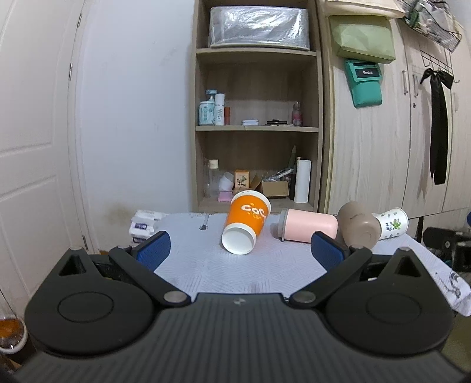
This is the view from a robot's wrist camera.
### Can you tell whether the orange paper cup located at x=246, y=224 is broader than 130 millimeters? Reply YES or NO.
NO

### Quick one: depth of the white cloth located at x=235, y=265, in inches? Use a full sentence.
The estimated depth of the white cloth located at x=235, y=265 from the camera is 13.3 inches.

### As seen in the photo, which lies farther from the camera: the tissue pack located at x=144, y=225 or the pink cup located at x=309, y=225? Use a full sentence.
Between the pink cup located at x=309, y=225 and the tissue pack located at x=144, y=225, the one that lies farther from the camera is the tissue pack.

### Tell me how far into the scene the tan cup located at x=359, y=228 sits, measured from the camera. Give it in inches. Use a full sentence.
In this image, the depth of the tan cup located at x=359, y=228 is roughly 13.4 inches.

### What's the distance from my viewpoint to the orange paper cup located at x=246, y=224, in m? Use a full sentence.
Measured from the camera, the orange paper cup located at x=246, y=224 is 0.368 meters away.

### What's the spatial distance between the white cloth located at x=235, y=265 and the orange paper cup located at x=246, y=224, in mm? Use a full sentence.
In the real scene, the white cloth located at x=235, y=265 and the orange paper cup located at x=246, y=224 are separated by 73 millimeters, point to point.

